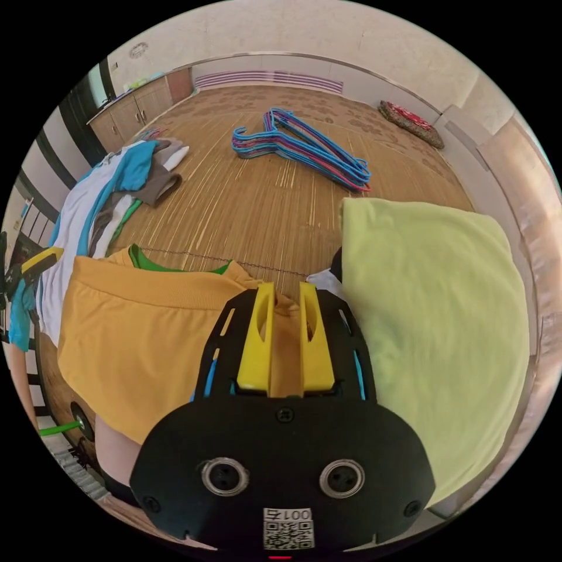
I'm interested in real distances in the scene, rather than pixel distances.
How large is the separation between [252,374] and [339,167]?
452 millimetres

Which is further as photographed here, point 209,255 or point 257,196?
point 257,196

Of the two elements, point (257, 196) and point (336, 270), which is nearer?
point (336, 270)

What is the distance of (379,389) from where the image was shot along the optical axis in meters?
0.093

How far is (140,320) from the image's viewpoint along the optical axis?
221mm

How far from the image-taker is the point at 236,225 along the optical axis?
0.311 metres

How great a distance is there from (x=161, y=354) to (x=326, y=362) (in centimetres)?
27.8

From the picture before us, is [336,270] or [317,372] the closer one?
[317,372]

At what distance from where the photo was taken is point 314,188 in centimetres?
36.7

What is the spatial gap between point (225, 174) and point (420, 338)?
0.487 metres

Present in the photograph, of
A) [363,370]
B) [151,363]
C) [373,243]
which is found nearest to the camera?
[363,370]

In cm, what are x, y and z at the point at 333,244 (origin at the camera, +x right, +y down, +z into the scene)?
(10.7, -8.5, 32.3)

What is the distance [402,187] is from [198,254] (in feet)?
2.187

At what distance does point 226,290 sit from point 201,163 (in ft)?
1.343

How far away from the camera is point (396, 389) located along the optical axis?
86 mm

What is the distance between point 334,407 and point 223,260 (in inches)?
11.18

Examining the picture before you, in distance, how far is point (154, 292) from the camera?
0.234 m

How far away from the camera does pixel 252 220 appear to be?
0.318 m

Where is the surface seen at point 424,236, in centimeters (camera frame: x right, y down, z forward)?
(11.4, -3.9, 9.8)

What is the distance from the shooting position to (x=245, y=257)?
11.49 inches

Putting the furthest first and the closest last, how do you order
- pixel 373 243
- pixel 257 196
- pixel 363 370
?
1. pixel 257 196
2. pixel 373 243
3. pixel 363 370

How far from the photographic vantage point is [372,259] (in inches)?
4.42

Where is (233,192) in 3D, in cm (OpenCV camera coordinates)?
(-11.4, -21.5, 33.7)
